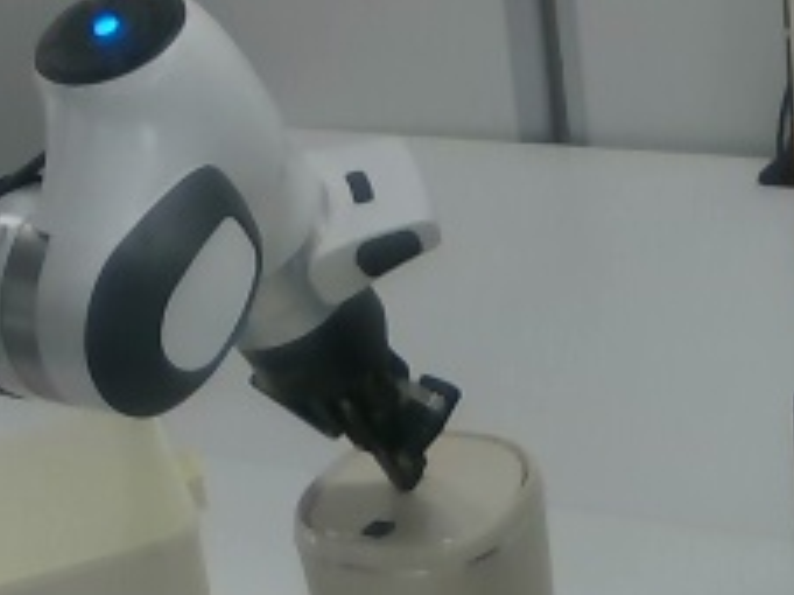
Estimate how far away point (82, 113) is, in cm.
88.8
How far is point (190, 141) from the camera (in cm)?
90.7
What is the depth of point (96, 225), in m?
0.89
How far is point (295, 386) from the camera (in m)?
1.06
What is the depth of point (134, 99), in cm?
88.5
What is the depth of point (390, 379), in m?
1.09
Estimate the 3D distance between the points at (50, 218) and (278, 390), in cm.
20.3
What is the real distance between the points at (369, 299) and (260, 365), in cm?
6.3
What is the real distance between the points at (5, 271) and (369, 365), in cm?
22.4
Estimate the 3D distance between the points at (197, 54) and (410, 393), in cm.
24.4
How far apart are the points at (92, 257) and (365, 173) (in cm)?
18.2
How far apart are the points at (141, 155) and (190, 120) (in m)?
0.03
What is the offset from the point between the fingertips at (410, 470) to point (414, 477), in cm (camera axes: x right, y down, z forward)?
0.3, 0.5, -1.5
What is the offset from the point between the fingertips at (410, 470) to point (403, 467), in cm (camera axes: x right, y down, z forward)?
-0.3, -0.1, -2.1
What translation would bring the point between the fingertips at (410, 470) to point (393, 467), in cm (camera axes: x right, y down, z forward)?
-0.9, 0.0, -2.6
